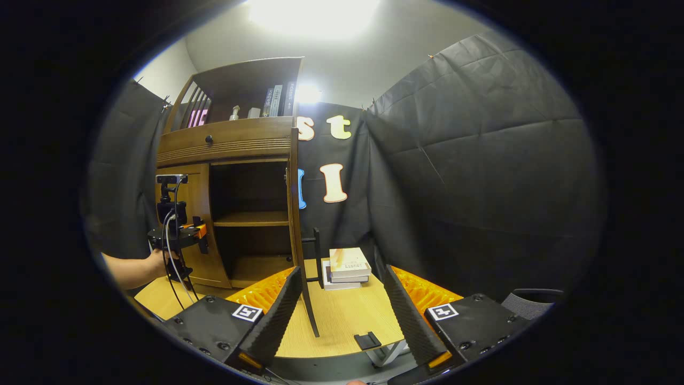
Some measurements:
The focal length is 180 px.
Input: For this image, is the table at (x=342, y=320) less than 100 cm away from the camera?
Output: yes
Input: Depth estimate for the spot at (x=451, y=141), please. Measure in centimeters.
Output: The camera is 57.5 cm from the spot at (x=451, y=141).
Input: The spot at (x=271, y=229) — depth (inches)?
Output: About 33.2 in from the camera.
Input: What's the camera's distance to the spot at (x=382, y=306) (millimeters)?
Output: It's roughly 508 mm from the lens.
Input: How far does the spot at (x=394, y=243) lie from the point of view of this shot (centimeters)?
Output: 100.2 cm from the camera.
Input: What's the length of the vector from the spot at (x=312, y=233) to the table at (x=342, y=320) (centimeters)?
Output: About 81.6 cm apart.
